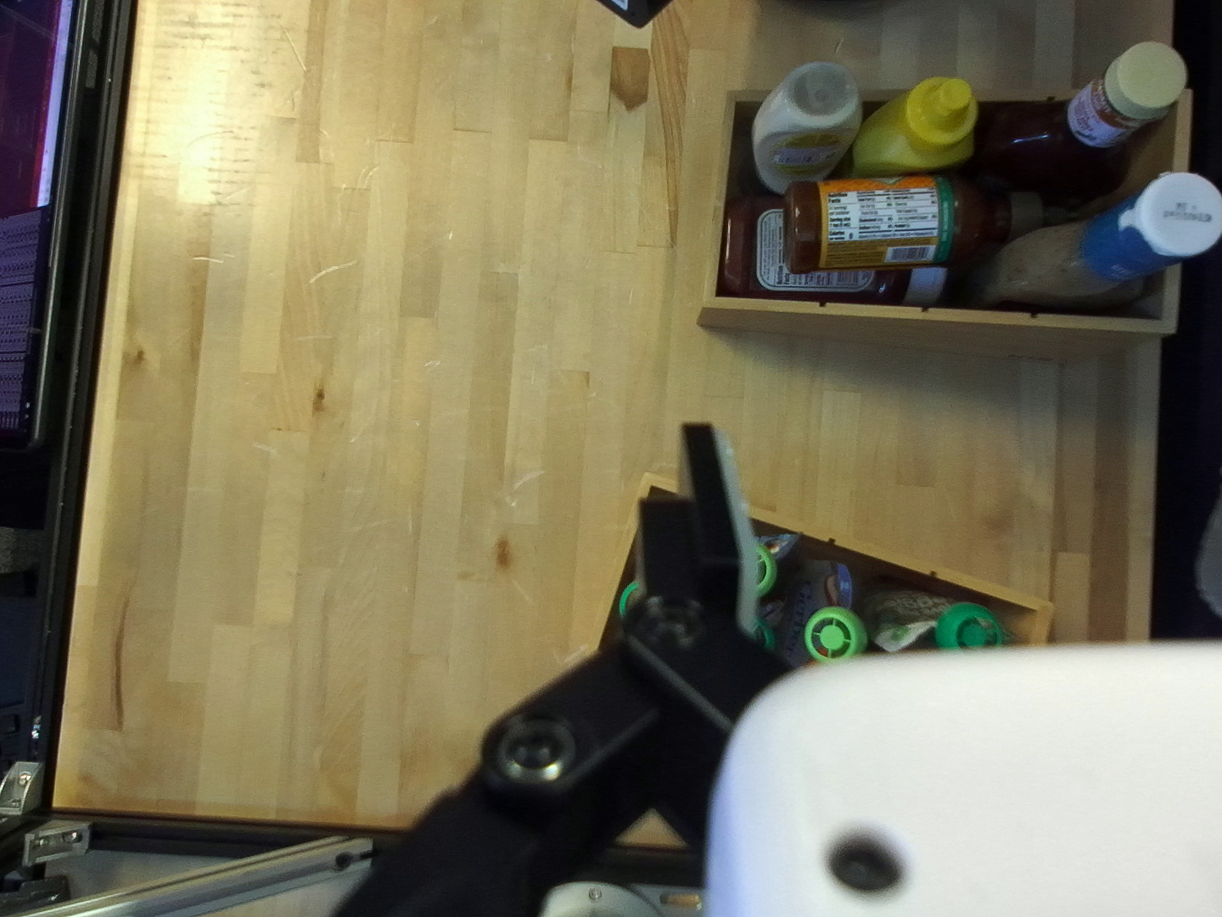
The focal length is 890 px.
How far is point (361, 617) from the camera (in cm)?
63.4
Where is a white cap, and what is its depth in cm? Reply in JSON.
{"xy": [1179, 211], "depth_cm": 42.7}
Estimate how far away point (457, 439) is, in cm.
64.1
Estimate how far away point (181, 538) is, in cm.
63.8
